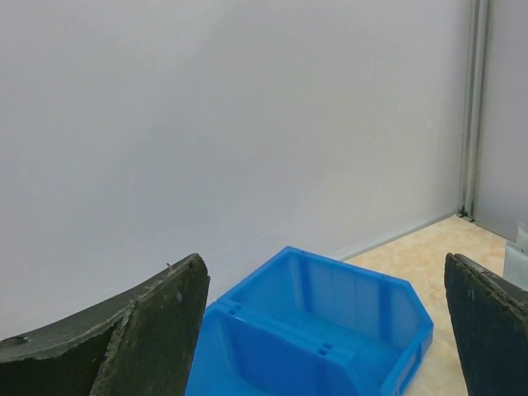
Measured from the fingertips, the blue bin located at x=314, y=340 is 33.5 centimeters away.
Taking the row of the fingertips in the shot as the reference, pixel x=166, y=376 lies below it.
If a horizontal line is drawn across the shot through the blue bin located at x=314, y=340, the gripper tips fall above it.
